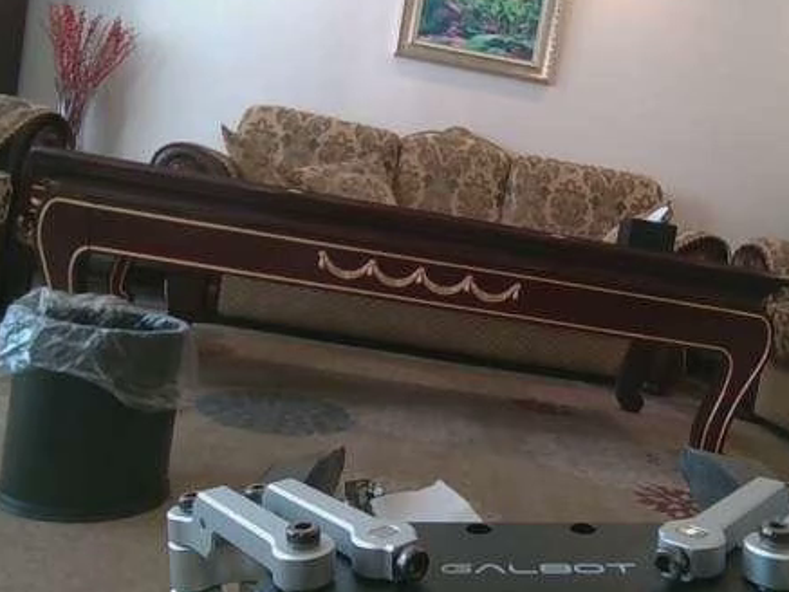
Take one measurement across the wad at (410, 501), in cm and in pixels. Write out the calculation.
Physical size ≈ 13.9 cm
Opposite edges: (374, 501), (466, 501)
Apparent size = 466 - 374 = 92 px
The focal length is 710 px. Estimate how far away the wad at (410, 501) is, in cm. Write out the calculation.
Distance from the camera = focal length · physical size / apparent size = 710 · 13.9 / 92 = 107.3 cm
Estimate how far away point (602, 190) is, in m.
3.369
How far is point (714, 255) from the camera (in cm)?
273.3
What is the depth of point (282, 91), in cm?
354.7
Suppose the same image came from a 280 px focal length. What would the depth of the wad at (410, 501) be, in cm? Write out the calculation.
Distance from the camera = focal length · physical size / apparent size = 280 · 13.9 / 92 = 42.3 cm
